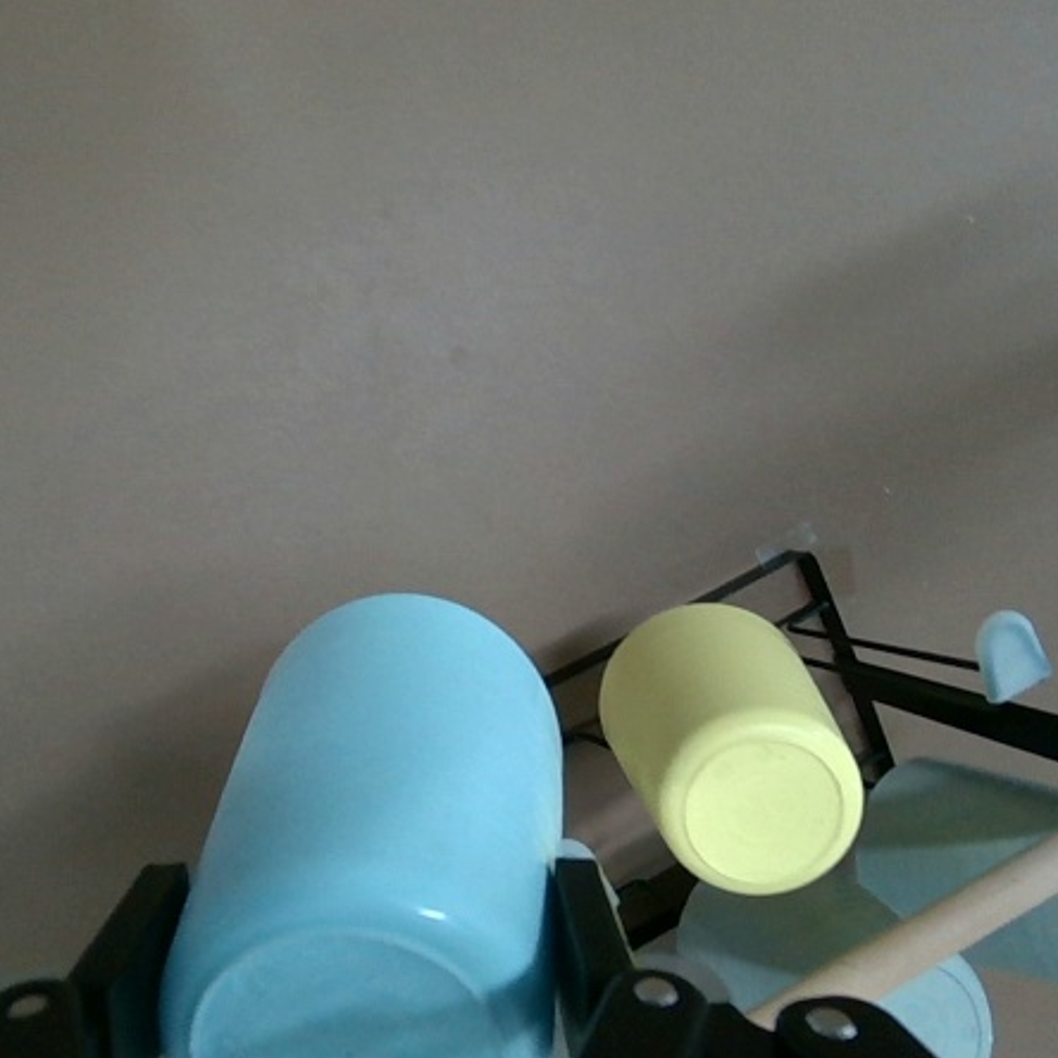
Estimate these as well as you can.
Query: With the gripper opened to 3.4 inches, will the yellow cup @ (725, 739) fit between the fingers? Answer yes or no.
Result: yes
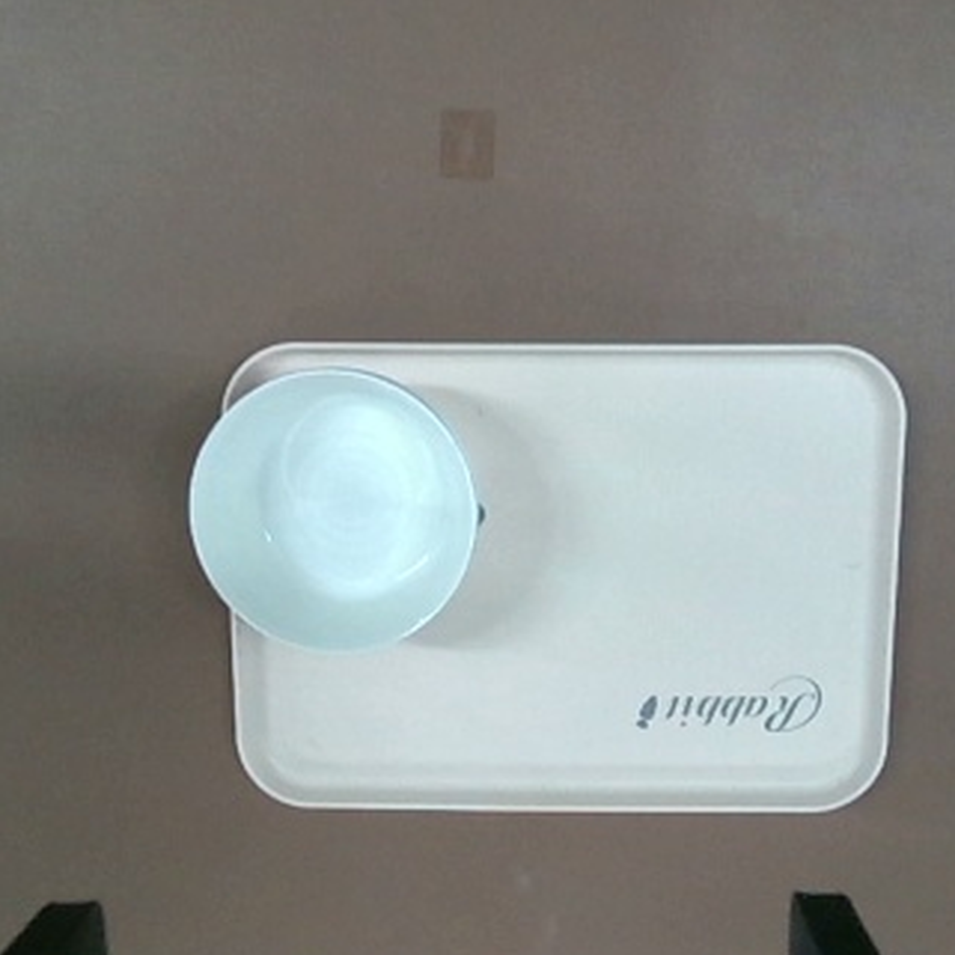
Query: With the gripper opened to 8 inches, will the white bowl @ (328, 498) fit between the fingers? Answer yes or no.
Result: yes
